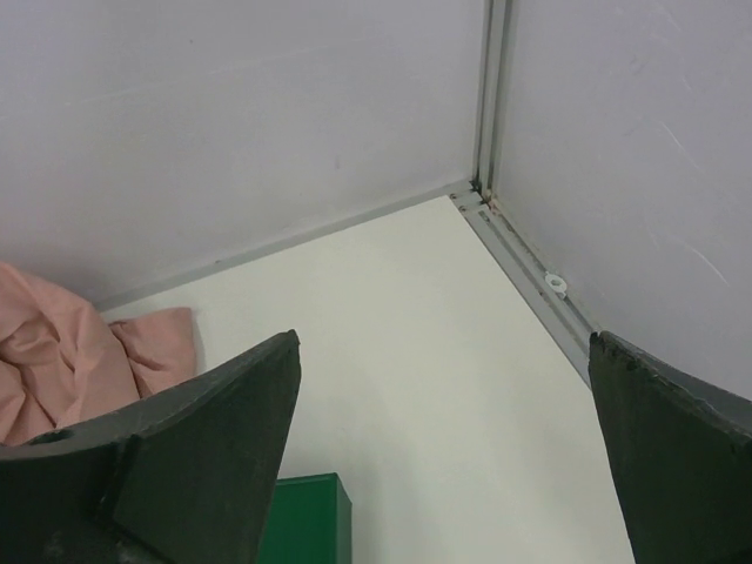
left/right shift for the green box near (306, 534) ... Left: 105 mm
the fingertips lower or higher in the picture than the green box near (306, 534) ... Higher
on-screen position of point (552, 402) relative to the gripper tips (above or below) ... Below
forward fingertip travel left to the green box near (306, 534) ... 13 mm
